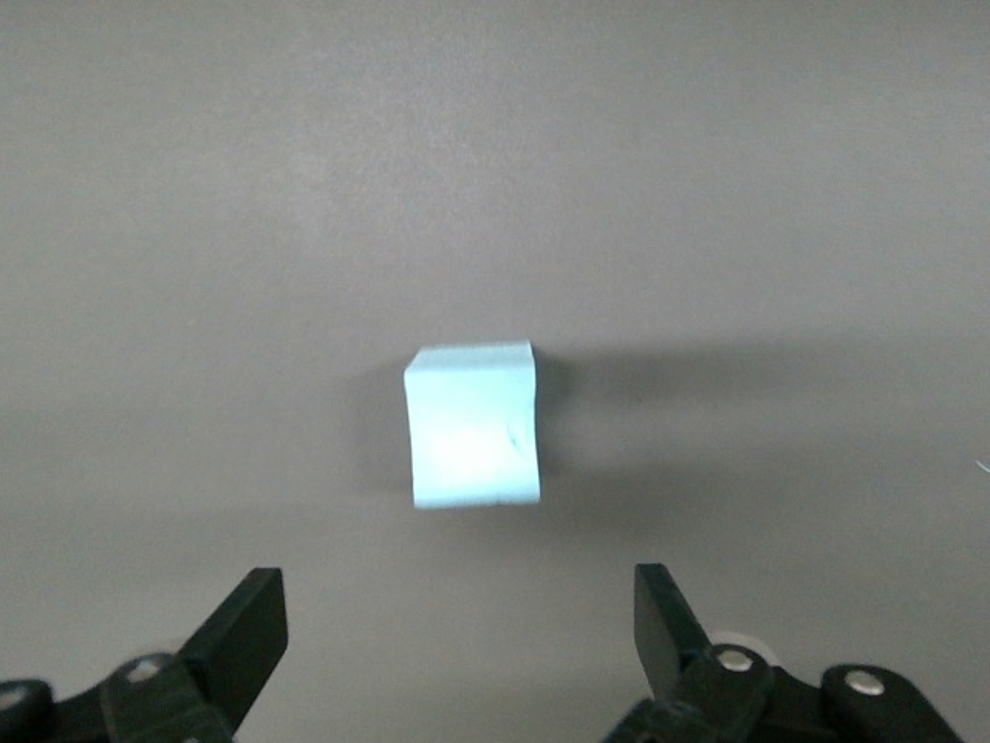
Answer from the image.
**Question:** From the wrist camera's point of view, how high or low is the light blue block near <469, 393> relative to the gripper's aim, in m?
**Answer:** Looks like 0.047 m up.

**Question:** Along the direction of approach, how far does the light blue block near <469, 393> lie ahead of the tips, in m?
**Answer:** Roughly 0.101 m ahead of the tips.

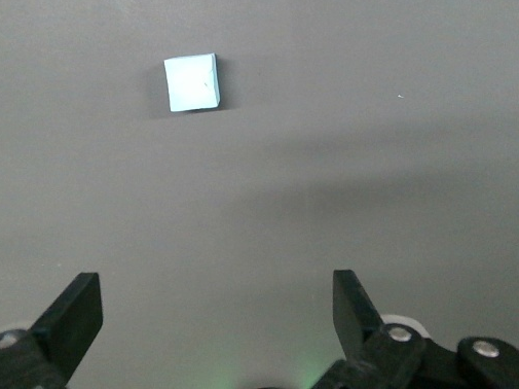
**Question:** From the wrist camera's point of view, how high or low is the light blue block near <193, 90> relative to the gripper's aim, in m?
**Answer:** Looks like 0.102 m up.

**Question:** Along the direction of approach, how far does the light blue block near <193, 90> lie ahead of the tips, in m?
**Answer:** Roughly 0.328 m ahead of the tips.

